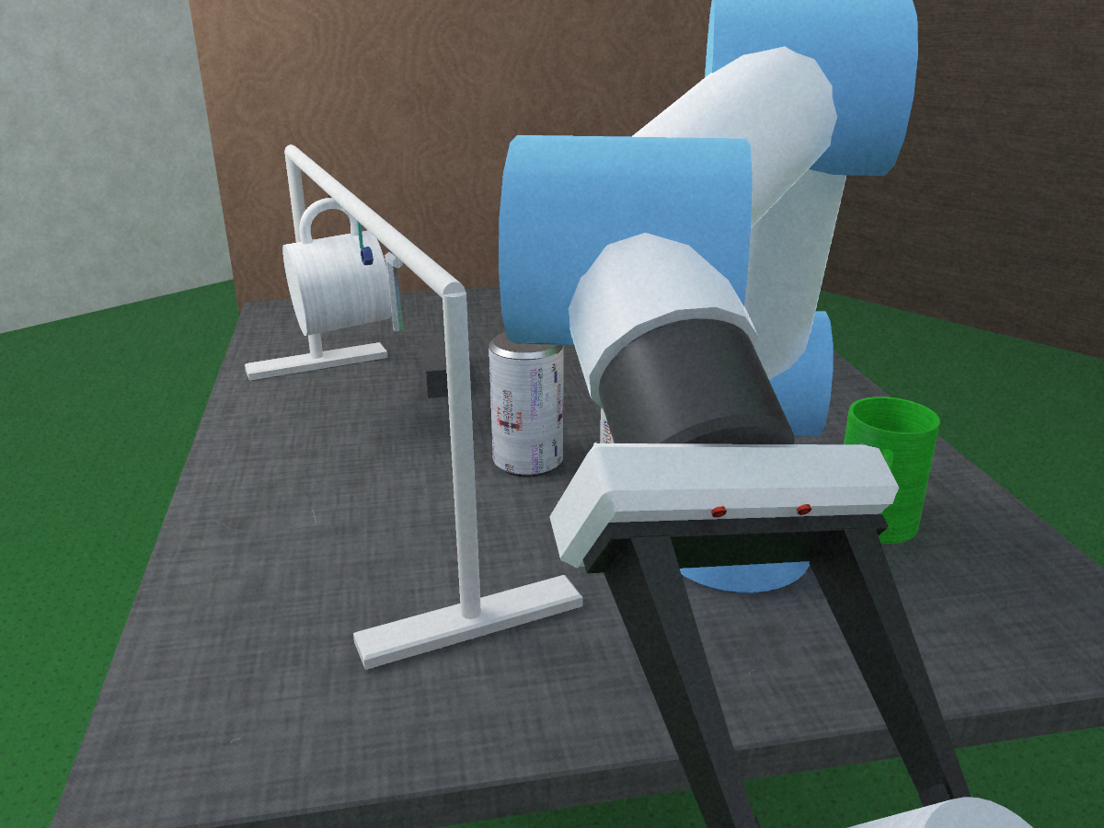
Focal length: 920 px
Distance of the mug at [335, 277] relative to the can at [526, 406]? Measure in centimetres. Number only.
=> 20.8
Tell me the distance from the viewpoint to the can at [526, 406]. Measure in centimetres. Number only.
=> 80.3
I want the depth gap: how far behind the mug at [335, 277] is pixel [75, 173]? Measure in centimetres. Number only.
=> 218.1
